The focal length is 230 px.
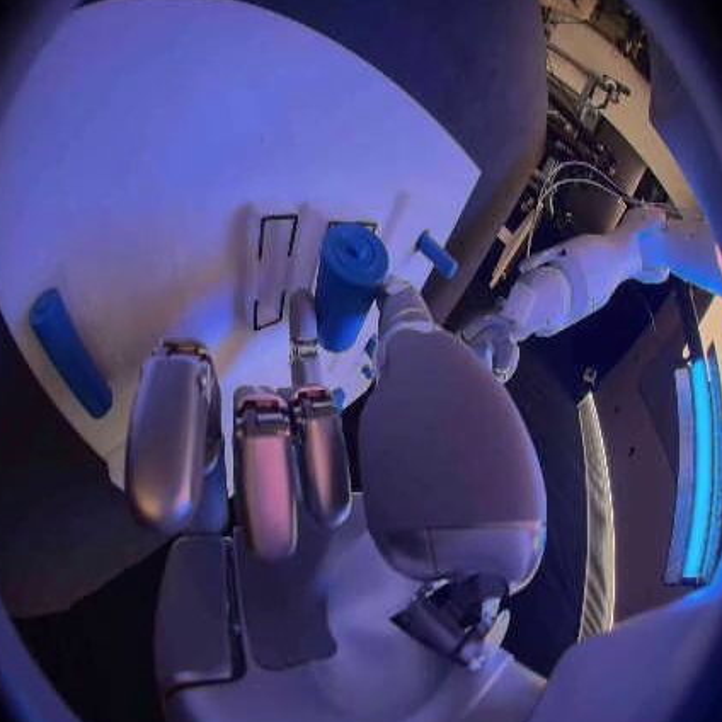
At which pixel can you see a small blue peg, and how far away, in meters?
[438,254], 0.202 meters

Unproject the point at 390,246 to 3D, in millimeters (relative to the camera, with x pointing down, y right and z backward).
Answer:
(-80, 26, -190)

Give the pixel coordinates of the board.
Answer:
[169,145]

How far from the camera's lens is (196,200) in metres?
0.07

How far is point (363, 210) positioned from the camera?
141 millimetres

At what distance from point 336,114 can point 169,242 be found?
8.8 centimetres

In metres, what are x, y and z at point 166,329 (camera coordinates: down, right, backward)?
(-0.012, -0.093, -0.086)

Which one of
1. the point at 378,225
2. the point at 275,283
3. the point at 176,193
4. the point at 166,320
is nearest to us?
the point at 176,193

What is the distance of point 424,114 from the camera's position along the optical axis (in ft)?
0.40

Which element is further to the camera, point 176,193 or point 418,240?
point 418,240

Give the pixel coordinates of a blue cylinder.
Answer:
(349, 278)

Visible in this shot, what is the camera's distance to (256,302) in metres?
0.11

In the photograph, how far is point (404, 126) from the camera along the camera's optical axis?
0.12 metres

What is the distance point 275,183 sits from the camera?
0.290 feet

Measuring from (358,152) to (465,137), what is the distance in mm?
144

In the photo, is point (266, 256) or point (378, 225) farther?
point (378, 225)

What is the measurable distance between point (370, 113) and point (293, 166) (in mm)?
50

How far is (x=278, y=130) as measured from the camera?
73mm

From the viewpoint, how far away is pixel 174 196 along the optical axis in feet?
0.19

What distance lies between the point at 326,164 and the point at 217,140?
0.184 ft
